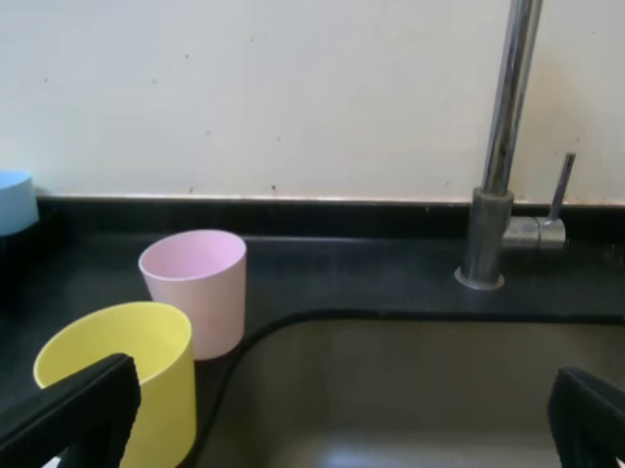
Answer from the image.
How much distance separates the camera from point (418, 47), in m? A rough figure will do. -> ~0.44 meters
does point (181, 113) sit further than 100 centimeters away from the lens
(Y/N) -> N
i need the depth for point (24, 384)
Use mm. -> ~329 millimeters
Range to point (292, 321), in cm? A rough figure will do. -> ~38 centimeters
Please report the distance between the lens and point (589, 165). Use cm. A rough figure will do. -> ~48 centimeters
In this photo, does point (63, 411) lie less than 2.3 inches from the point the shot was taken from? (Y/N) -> N
